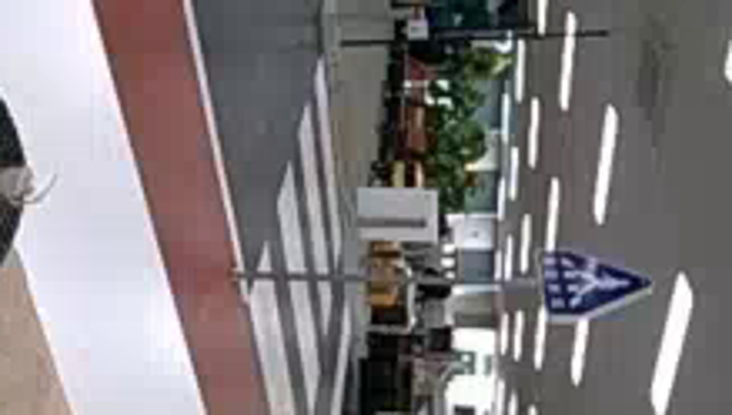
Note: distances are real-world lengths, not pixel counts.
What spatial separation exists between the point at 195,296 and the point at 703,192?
337.7cm

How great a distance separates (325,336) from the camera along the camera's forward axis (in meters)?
6.864

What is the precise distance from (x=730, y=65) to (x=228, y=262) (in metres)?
3.016

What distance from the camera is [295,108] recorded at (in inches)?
221.17

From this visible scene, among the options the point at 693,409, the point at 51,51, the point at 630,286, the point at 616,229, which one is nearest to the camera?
the point at 51,51

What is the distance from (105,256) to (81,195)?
6.3 cm

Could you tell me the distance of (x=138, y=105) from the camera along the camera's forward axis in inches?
107.31

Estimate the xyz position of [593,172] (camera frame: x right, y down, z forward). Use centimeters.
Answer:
(241.1, -38.9, 823.7)

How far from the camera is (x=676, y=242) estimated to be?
5527 mm

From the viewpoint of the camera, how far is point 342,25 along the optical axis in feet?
25.222

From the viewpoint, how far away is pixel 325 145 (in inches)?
266.79

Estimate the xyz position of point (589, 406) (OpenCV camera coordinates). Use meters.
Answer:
(2.355, 2.131, 8.237)

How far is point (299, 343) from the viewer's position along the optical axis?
562.7 cm

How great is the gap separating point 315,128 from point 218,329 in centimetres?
300.8

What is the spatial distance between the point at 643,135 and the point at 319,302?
305.0cm

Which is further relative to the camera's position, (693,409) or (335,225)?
(335,225)

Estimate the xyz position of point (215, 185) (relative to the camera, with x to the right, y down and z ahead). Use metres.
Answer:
(-0.776, -0.112, 3.638)

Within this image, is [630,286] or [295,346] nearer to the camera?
[630,286]

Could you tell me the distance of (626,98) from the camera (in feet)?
22.412

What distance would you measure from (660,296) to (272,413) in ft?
10.170

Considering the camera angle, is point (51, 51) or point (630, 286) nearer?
point (51, 51)

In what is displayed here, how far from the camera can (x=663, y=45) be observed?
570.6 centimetres

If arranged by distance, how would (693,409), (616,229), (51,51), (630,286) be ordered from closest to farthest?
(51,51), (630,286), (693,409), (616,229)
